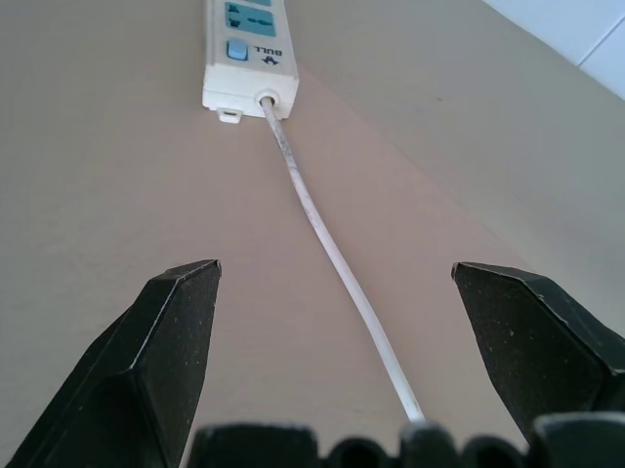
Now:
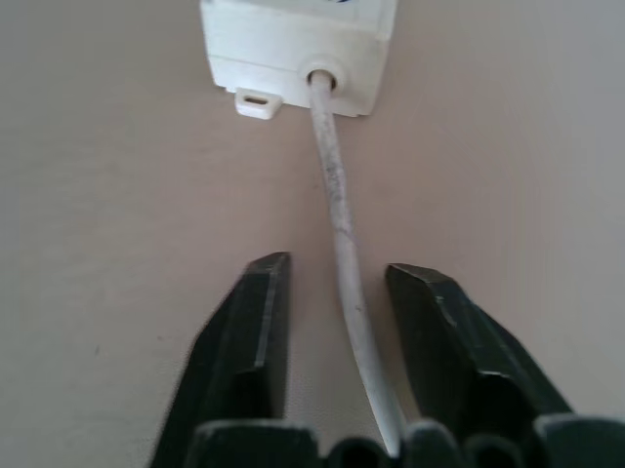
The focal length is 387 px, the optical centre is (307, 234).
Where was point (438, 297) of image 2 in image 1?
on the gripper
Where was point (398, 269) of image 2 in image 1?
on the gripper
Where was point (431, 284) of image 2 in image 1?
on the gripper
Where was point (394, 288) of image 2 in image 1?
on the gripper
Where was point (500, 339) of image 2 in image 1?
on the gripper
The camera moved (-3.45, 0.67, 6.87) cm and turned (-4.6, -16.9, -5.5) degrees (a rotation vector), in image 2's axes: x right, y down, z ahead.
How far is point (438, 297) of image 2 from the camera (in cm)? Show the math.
In image 1: it moves with the camera, so can't triangulate
Depth ≈ 7.2 cm
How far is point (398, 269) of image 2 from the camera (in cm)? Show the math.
In image 1: it moves with the camera, so can't triangulate
Depth ≈ 8.9 cm
